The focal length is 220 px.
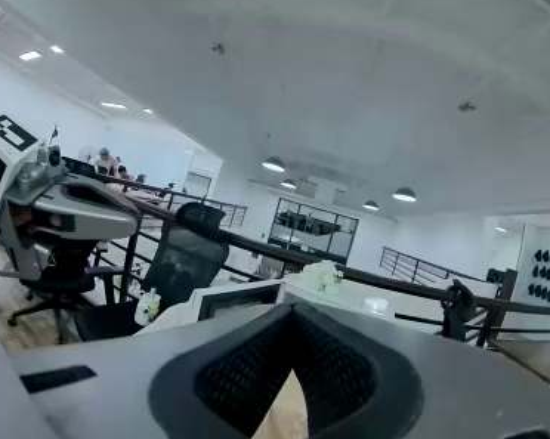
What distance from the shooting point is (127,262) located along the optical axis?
1.704m

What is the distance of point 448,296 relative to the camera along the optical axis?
99.3cm

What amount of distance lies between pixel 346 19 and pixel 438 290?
3035 millimetres

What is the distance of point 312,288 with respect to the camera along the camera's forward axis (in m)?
0.846

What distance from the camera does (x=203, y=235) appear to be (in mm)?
1337

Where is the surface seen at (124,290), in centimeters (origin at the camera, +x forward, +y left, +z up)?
(169.3, 125.6, -61.3)

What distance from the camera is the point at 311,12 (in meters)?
2.069

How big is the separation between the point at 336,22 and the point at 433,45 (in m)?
1.255

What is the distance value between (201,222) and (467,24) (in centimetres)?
326.2

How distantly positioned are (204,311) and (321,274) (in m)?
0.442

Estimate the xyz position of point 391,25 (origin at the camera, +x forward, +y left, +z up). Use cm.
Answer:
(185.9, -134.5, 226.2)

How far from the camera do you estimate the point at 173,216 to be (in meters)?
1.453

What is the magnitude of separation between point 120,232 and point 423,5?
3.081 metres

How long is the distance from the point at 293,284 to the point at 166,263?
2.955 feet

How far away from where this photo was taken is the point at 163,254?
53.99 inches

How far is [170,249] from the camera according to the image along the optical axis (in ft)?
4.497

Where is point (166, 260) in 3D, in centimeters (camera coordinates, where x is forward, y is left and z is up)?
(135.6, 68.5, -26.9)

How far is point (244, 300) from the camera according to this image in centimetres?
69.3
